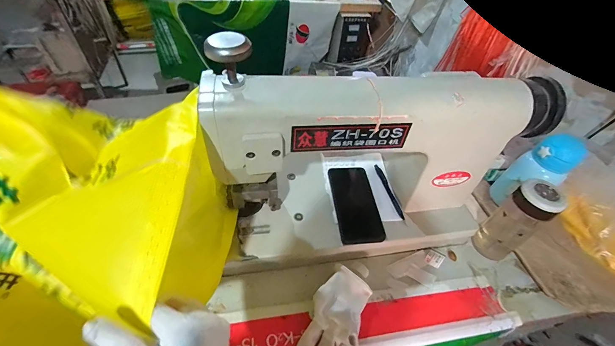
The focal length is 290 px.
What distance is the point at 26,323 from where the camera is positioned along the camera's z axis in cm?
39.2

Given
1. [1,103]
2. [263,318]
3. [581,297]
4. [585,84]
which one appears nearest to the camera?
[1,103]

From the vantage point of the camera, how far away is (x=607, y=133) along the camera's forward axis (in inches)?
28.32

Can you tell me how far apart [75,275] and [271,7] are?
5.090ft

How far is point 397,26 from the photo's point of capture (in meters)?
1.53

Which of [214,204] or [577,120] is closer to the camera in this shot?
[214,204]

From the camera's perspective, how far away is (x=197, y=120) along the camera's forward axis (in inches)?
13.10

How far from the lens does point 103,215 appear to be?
274 millimetres

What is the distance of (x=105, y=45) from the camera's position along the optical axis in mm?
1983

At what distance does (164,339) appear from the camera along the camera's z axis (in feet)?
0.76

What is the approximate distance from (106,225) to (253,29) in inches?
61.03

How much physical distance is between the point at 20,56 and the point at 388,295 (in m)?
2.64

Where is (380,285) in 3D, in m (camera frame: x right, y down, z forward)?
(0.128, 0.196, 0.507)

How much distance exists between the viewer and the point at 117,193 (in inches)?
11.16

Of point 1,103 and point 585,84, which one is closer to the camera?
point 1,103

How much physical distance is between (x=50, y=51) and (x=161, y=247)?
1957 millimetres

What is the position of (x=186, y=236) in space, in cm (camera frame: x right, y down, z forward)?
(-17.2, 9.1, 41.4)

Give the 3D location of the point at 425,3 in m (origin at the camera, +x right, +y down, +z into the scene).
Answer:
(0.542, -0.780, 1.330)

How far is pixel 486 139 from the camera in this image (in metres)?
0.46

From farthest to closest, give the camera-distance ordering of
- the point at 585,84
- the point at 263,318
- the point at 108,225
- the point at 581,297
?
the point at 585,84 > the point at 581,297 > the point at 263,318 > the point at 108,225

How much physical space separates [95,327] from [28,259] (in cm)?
18.8

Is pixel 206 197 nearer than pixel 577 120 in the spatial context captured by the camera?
Yes

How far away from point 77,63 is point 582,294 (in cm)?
211.2
